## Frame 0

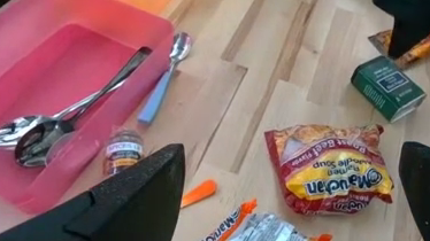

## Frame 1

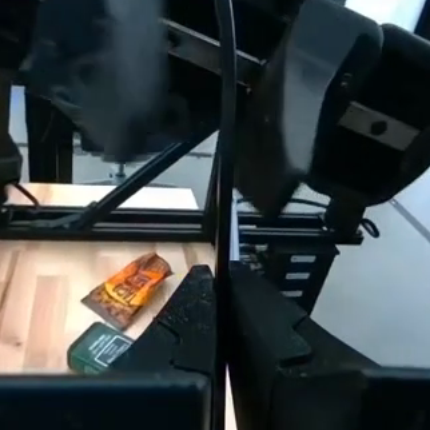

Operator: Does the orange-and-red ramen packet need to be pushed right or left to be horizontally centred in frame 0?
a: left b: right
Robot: a
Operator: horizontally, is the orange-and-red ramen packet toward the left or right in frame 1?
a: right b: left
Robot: b
